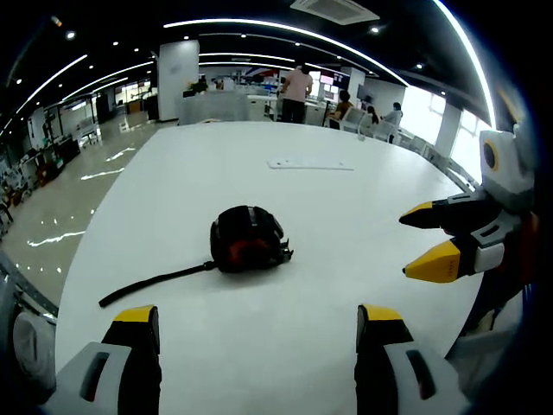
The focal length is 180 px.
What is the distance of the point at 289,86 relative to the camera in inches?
92.86

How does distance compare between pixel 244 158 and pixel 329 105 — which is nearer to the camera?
pixel 244 158

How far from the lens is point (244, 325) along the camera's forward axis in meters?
0.19

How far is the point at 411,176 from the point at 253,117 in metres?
2.72

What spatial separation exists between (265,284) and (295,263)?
5.8 centimetres

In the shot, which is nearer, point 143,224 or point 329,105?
point 143,224

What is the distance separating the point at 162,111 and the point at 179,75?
1176 millimetres

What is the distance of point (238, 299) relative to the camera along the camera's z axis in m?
0.21

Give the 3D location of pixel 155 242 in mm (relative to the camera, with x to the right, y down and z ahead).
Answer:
(-178, 39, 259)

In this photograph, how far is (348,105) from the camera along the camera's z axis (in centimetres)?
241.6

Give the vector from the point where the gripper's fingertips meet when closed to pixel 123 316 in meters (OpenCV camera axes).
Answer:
(-0.078, -0.007, -0.051)

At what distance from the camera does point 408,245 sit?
307mm

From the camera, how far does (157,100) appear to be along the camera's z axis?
4.12 m

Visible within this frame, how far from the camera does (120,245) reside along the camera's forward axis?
241 millimetres

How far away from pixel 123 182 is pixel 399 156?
4.628 ft

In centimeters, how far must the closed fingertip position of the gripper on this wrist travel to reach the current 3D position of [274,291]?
11.4

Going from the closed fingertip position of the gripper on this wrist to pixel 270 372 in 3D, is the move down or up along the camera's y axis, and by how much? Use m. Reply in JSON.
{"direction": "down", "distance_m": 0.105}

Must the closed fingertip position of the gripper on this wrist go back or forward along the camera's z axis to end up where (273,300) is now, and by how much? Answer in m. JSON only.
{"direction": "forward", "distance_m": 0.098}

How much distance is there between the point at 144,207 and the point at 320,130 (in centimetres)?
96.4

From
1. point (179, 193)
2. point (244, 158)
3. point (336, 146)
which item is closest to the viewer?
point (179, 193)

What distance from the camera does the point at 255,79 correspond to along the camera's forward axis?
470.9 cm

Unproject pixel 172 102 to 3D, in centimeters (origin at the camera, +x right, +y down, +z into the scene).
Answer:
(-269.0, -335.8, 402.1)

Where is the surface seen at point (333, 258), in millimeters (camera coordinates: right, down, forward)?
(108, 62, 272)

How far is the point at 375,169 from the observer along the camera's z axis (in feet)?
2.00

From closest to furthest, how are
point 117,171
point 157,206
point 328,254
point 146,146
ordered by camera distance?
point 328,254, point 157,206, point 146,146, point 117,171

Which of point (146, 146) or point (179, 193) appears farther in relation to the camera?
point (146, 146)

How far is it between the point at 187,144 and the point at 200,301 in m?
0.57
